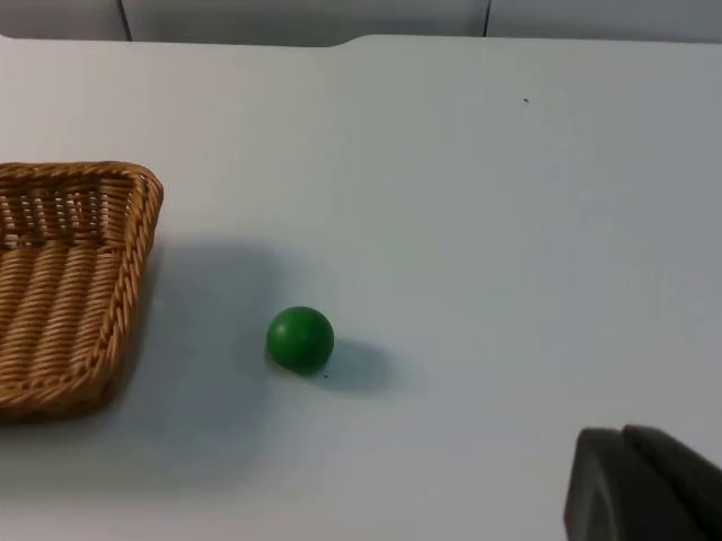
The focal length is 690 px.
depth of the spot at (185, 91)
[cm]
Roughly 67.0 centimetres.
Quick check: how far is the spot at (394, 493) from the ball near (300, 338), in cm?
Roughly 10.9 centimetres.
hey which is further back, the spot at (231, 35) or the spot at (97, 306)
The spot at (231, 35).
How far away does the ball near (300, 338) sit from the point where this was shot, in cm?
Roughly 43.1 centimetres.
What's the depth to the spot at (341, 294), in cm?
Roughly 50.3 centimetres.
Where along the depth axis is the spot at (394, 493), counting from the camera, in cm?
Roughly 40.4 centimetres.
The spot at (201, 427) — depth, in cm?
Roughly 43.1 centimetres.
